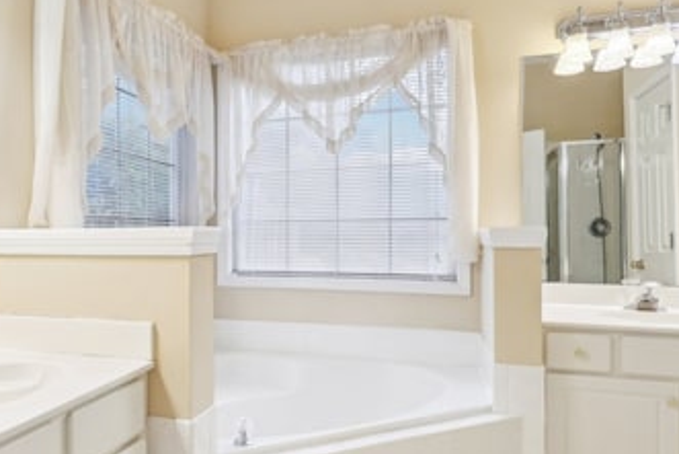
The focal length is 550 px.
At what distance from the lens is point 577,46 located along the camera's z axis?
273 cm

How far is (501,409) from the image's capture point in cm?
221

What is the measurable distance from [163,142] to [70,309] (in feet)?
4.06

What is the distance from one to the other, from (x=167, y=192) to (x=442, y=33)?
1.55 m

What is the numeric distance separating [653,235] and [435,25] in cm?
136

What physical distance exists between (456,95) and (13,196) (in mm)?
2007

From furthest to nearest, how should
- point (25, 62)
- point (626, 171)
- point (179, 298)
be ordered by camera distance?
point (626, 171) → point (25, 62) → point (179, 298)

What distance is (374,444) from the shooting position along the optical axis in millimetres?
1819

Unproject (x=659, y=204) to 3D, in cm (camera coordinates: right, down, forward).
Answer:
(137, -9, 278)

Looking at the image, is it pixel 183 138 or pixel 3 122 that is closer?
pixel 3 122

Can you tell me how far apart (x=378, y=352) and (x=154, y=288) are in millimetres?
1642

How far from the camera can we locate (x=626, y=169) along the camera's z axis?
2806mm

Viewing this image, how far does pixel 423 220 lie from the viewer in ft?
9.49

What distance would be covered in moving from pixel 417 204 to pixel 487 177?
0.34m

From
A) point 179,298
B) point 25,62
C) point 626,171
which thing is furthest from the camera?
point 626,171

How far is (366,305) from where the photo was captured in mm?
2898

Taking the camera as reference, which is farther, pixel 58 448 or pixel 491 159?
pixel 491 159

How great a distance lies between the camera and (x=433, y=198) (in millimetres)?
2884

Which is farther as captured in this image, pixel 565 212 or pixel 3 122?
pixel 565 212

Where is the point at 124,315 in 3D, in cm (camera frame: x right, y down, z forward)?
(-60, 25, 143)

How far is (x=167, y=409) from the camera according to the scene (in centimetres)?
141

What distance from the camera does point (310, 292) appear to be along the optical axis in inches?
116

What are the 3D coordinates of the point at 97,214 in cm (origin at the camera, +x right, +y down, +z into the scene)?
(-103, -5, 219)
